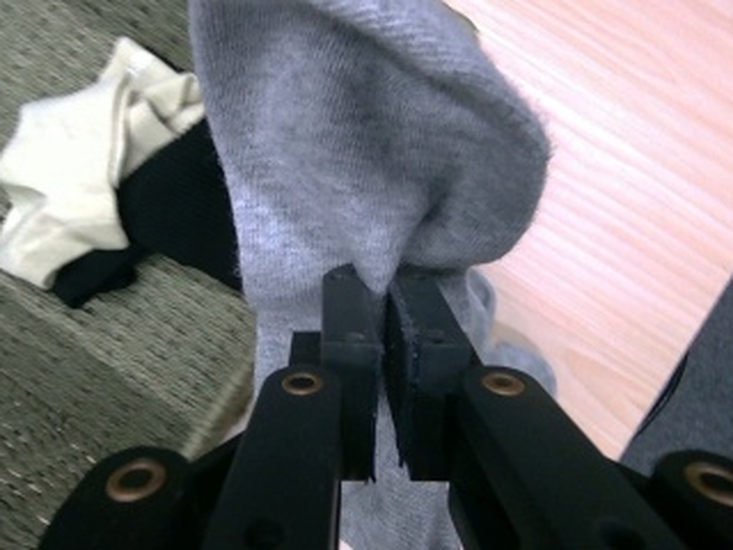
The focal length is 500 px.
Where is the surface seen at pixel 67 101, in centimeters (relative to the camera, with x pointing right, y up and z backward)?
(-16.0, 9.3, -25.3)

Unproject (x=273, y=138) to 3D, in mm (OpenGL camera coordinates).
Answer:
(-21, 30, -110)

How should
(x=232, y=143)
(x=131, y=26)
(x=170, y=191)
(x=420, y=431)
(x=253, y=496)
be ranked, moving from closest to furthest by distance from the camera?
1. (x=253, y=496)
2. (x=420, y=431)
3. (x=232, y=143)
4. (x=170, y=191)
5. (x=131, y=26)

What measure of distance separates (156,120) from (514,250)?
0.693 ft

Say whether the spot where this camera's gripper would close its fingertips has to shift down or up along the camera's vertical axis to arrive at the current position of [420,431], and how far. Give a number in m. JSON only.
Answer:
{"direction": "down", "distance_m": 0.019}

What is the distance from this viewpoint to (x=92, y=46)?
292 mm

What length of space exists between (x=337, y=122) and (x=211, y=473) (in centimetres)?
7.2

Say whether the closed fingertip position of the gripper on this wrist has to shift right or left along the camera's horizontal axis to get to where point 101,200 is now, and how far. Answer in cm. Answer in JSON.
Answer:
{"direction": "left", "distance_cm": 13.8}

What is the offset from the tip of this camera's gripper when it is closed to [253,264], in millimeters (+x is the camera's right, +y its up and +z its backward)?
(-29, 9, -12)

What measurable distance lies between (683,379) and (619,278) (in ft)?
2.808

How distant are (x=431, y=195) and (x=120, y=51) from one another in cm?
25.6

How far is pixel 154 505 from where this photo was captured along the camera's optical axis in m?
0.052

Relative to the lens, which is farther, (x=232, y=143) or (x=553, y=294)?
(x=553, y=294)

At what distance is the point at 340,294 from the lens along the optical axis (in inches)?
3.77

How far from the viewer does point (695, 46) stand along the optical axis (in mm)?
310

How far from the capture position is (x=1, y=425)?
23.8 cm

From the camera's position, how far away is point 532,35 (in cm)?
30.6

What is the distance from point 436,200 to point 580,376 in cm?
22.5

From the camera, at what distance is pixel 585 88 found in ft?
1.004

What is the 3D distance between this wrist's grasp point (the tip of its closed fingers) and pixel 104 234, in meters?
0.201

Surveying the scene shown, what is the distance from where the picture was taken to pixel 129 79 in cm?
25.0

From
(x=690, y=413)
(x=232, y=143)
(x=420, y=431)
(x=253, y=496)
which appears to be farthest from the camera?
(x=690, y=413)

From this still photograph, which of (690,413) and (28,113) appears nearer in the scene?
(28,113)

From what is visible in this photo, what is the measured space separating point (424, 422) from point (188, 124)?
23.4cm

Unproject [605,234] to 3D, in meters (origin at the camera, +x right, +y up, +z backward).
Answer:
(0.139, 0.023, -0.301)

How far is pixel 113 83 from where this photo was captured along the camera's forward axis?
24.6cm

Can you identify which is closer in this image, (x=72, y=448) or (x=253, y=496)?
(x=253, y=496)
